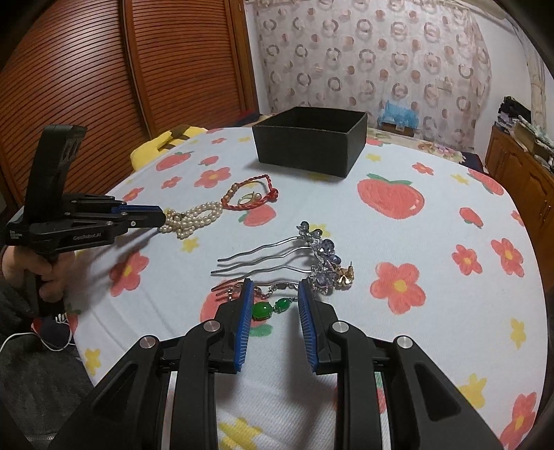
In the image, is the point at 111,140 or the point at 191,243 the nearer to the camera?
the point at 191,243

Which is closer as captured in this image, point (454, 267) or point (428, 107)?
point (454, 267)

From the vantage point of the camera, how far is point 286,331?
123 mm

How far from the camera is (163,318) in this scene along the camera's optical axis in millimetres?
135

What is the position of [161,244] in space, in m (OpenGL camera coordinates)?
(-0.117, -0.011, -0.196)

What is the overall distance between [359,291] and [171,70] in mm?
1165

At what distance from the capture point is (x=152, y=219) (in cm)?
19.9

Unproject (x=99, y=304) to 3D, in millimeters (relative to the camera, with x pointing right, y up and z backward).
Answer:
(-171, -69, -145)

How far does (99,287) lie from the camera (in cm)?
16.1

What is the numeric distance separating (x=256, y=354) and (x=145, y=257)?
0.149 m

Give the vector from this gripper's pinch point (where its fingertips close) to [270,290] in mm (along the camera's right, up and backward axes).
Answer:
(-5, -3, -17)

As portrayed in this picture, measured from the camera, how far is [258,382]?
0.101m

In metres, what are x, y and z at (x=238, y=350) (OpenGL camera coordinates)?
(-0.014, -0.042, -0.068)

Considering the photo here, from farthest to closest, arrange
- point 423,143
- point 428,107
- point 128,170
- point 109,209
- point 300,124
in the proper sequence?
point 428,107
point 423,143
point 128,170
point 300,124
point 109,209

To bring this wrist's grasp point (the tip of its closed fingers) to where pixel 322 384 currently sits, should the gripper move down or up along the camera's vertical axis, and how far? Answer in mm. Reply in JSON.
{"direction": "down", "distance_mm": 48}

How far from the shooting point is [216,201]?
236mm

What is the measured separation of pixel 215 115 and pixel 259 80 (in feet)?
4.284

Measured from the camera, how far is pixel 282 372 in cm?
10.4

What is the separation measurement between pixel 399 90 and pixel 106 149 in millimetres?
2199

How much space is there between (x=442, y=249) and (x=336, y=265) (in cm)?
10.5

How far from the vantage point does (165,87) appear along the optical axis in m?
0.739

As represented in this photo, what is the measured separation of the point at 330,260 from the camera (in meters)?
0.147

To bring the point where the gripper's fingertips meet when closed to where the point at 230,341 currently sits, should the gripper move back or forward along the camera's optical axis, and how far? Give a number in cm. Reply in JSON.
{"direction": "back", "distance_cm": 5.7}

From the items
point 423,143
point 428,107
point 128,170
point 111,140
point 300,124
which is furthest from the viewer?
point 428,107

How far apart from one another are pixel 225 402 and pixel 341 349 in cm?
8.0

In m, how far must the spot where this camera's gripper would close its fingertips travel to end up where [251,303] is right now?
0.027
